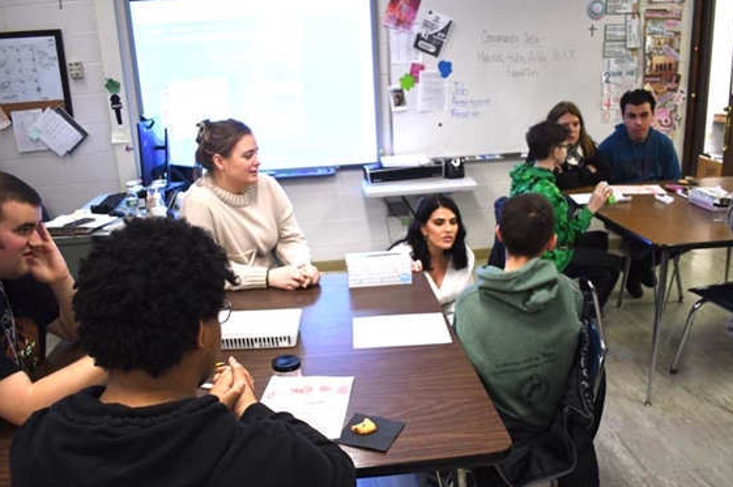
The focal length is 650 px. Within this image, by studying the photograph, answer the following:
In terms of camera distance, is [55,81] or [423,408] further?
[55,81]

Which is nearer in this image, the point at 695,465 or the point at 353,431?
the point at 353,431

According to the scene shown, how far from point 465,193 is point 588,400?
3.12 metres

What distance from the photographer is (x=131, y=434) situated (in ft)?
2.72

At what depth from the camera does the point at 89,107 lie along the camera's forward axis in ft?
14.3

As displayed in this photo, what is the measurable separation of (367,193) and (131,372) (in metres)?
3.34

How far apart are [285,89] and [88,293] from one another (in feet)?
11.9

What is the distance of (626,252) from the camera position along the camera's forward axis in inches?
159

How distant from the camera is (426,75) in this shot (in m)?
4.36

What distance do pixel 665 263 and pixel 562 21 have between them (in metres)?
2.35

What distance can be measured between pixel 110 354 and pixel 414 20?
3.77 meters

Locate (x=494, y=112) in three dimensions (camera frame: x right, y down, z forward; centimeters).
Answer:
(88, -89, 448)

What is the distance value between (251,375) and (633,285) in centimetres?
301

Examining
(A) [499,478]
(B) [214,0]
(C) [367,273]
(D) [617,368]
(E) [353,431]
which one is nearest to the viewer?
(E) [353,431]

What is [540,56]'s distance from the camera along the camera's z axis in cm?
441

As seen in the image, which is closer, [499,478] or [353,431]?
[353,431]

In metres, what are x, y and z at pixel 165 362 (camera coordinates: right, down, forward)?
(-0.28, 0.17, 0.92)

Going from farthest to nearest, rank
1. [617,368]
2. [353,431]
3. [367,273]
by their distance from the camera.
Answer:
[617,368] > [367,273] > [353,431]

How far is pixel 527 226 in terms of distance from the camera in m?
1.91

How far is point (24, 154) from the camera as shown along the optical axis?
441cm

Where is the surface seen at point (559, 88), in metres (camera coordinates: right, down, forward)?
(1.32, -1.06, 4.48)

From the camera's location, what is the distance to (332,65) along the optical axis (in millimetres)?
4349

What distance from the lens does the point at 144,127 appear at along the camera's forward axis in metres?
3.49
